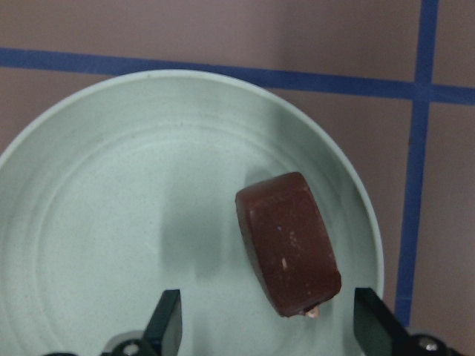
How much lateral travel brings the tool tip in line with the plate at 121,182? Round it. 0.07 metres left
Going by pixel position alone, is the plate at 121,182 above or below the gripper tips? above
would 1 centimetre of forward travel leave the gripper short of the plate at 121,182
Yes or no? yes
